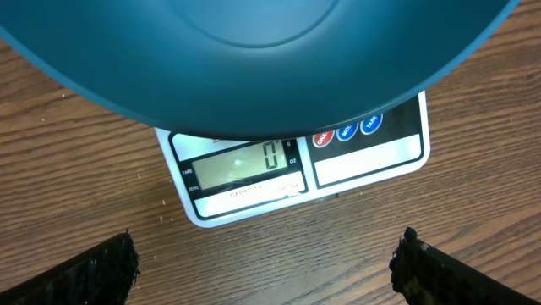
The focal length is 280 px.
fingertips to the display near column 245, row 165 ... 7.0 centimeters.
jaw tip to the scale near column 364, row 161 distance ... 9.3 centimeters.
